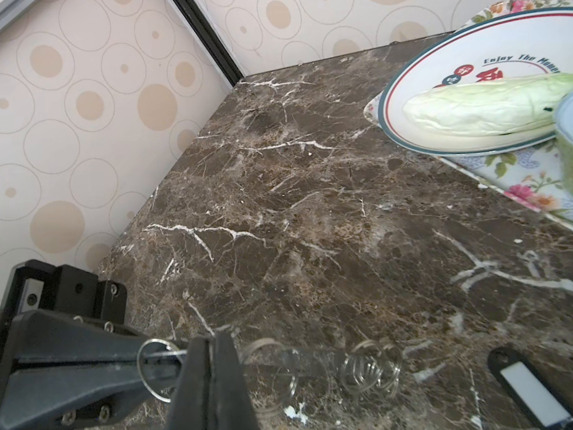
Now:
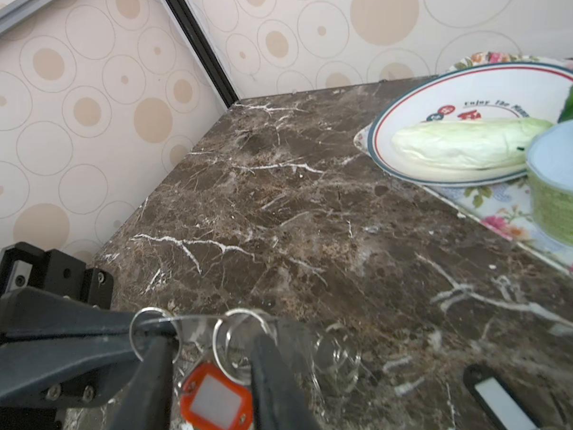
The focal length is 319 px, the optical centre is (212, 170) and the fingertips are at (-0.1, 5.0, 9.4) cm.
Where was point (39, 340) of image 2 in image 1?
[52, 367]
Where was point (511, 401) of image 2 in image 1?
[541, 387]
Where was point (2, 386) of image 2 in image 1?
[16, 416]
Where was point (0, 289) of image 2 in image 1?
[12, 310]
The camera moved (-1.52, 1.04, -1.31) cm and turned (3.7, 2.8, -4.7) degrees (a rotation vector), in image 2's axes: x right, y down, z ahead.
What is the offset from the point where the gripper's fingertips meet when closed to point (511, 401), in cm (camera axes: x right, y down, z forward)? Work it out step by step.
Same point in image 1: (541, 387)
Lens distortion: small
Corrected for the turn = (541, 387) rotated by (-3.7, -2.8, 4.7) degrees = (506, 433)
Disparity in y = 433 - 401 = 32 px
Pixels from centre = 433 - 170 = 263 px
Depth = (focal length * move down - pixels from centre * move ahead) / disparity = (319 * 1.04 - 263 * (-1.31)) / 32 = (331.76 - (-344.53)) / 32 = 676.29 / 32 = 21.1 cm
Right of the camera ~ 19.9 cm
Down from the camera ~ 14.3 cm
From the fingertips = (right, down, depth) - fingertips = (19.9, 14.3, 21.1) - (-0.1, 5.0, 9.4) = (20.0, 9.3, 11.7) cm
Between the fingers? no
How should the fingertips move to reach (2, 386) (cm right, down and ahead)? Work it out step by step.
Same point in image 1: (16, 416)
Lens distortion: small
Corrected for the turn = (16, 416) rotated by (-3.7, -2.8, 4.7) degrees = (-40, 441)
Disparity in y = 441 - 386 = 55 px
Pixels from centre = 441 - 170 = 271 px
Depth = (focal length * move down - pixels from centre * move ahead) / disparity = (319 * 1.04 - 271 * (-1.31)) / 55 = (331.76 - (-355.01)) / 55 = 686.77 / 55 = 12.5 cm
Right of the camera ~ -8.2 cm
Down from the camera ~ 7.9 cm
From the fingertips = (right, down, depth) - fingertips = (-8.2, 7.9, 12.5) - (-0.1, 5.0, 9.4) = (-8.1, 2.9, 3.1) cm
Between the fingers? no
